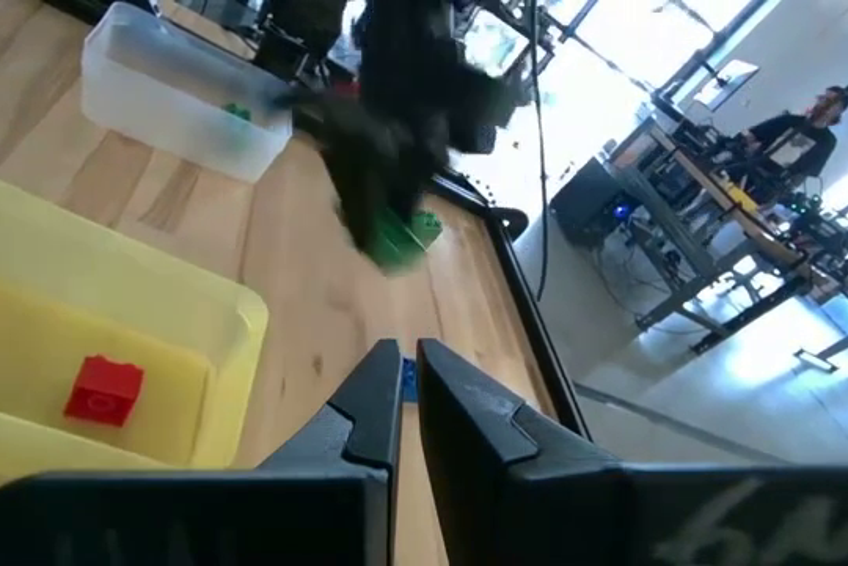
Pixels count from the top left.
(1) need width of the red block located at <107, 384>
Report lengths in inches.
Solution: 1.2 inches wide.
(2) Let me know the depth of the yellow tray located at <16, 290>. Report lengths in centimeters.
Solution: About 30.8 centimeters from the camera.
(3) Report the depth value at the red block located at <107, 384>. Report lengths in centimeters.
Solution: That's 27.0 centimeters.
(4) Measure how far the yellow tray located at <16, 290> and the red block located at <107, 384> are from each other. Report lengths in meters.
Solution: About 0.097 meters apart.
